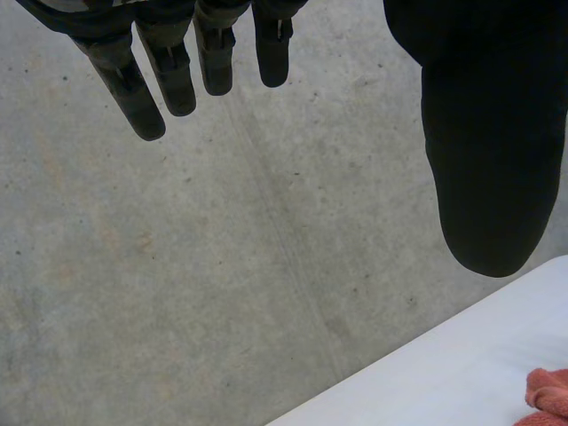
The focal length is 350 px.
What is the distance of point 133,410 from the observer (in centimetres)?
61.0

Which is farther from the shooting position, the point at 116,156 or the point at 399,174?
the point at 399,174

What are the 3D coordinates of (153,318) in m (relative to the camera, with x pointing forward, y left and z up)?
(0.633, 0.239, -0.187)

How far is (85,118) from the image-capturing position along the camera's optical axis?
638mm

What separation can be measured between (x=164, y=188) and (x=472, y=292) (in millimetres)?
718

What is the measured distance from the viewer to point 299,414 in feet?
2.128

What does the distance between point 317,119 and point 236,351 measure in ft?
1.653

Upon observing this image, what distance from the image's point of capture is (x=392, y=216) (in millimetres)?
774

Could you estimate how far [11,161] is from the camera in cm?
60.1

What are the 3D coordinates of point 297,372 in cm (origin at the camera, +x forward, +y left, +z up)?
(68.6, -2.5, -31.0)

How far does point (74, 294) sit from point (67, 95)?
361 millimetres

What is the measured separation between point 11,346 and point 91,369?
0.431ft

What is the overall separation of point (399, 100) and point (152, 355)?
2.461ft

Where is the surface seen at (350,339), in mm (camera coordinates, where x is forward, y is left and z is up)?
(720, -135, -256)

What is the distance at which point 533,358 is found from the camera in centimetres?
53.9

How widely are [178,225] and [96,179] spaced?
0.554 feet

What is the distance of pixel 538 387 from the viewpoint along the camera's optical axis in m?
0.365

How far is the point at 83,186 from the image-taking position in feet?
2.052

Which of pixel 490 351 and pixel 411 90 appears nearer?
pixel 490 351

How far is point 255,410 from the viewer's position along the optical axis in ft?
2.162
